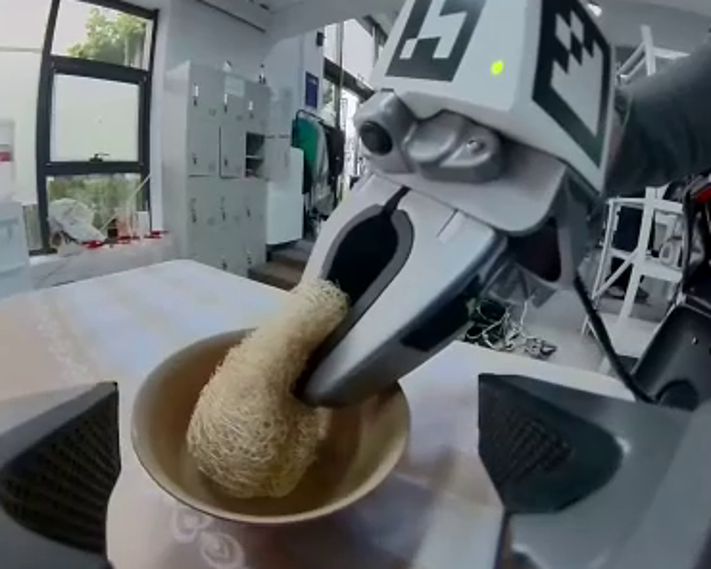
How far is the loofah at (258, 414) from the surface at (339, 222), in cm? about 10.2 centimetres
How far is the surface at (306, 179) from the surface at (402, 320), in cm? about 338.7 centimetres
How far is the surface at (323, 170) from the surface at (539, 320), in cm? about 274.2 centimetres
How far is the surface at (116, 225) from the surface at (408, 81), in cm? about 261.0 centimetres
how much farther is the surface at (306, 179) compared to the surface at (408, 81)
Answer in cm. about 310.1 centimetres
Please identify which of the loofah at (258, 414) and the surface at (323, 170) is nearest the camera. the loofah at (258, 414)
Please tell me the depth of the surface at (339, 222) as seen from the camera. Answer in cm. about 15.3 centimetres
Work out how far the surface at (402, 320) is from the camera's viewpoint. Answer in cm. about 12.0 centimetres
